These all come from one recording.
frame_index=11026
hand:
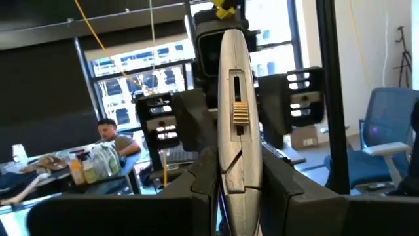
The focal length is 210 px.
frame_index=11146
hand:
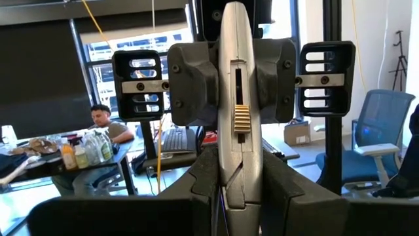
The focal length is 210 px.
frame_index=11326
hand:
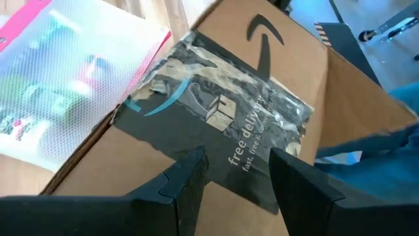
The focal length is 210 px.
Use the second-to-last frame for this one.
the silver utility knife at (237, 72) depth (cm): 9
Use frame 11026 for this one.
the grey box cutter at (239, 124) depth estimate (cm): 9
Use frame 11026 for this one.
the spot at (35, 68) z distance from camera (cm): 276
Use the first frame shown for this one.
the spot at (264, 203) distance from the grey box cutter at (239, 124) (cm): 3
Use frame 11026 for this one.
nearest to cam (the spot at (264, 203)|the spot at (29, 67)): spot at (264, 203)
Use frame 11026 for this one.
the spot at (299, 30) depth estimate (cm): 304
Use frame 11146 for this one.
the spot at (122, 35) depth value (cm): 286
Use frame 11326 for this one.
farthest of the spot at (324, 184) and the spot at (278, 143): spot at (278, 143)
